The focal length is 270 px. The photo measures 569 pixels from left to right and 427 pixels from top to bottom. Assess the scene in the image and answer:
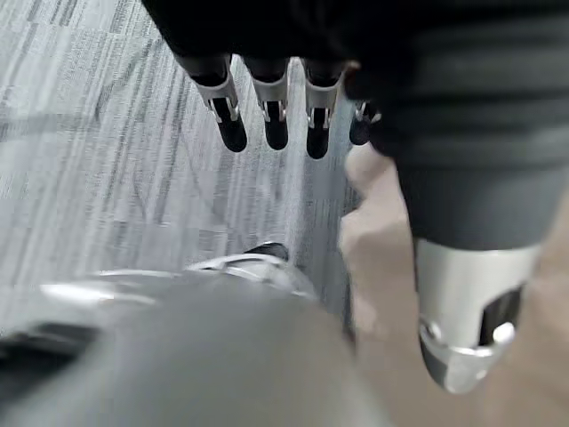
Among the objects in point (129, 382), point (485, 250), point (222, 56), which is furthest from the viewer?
point (129, 382)

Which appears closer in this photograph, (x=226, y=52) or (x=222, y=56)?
(x=226, y=52)

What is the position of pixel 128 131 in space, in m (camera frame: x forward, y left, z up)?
(0.735, 0.446, 0.247)

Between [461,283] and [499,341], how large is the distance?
21mm

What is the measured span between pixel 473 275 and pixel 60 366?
0.651 ft

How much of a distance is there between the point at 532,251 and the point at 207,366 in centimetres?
16.1

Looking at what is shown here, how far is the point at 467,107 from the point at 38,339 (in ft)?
0.748

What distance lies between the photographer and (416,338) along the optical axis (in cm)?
27.4

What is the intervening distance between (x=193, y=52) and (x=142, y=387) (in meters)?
0.156

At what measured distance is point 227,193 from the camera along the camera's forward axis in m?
0.719

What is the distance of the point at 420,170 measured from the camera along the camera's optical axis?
0.204ft

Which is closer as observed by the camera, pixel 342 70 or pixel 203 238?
pixel 342 70

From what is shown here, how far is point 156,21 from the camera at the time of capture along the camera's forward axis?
0.253 feet

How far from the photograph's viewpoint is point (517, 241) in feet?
0.198

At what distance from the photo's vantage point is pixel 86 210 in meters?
0.690

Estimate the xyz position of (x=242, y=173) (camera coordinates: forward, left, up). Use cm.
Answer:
(73.0, 13.5, 13.3)

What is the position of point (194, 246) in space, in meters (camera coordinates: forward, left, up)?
(0.685, 0.249, -0.064)

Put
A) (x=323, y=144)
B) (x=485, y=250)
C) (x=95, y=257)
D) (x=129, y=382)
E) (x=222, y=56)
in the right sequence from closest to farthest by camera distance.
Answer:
(x=485, y=250) → (x=222, y=56) → (x=129, y=382) → (x=323, y=144) → (x=95, y=257)

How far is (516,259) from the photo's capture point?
61 mm

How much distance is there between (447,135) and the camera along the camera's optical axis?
0.055 meters

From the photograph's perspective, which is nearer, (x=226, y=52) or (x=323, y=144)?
(x=226, y=52)

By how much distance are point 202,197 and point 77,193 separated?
317mm

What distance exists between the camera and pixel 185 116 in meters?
0.748
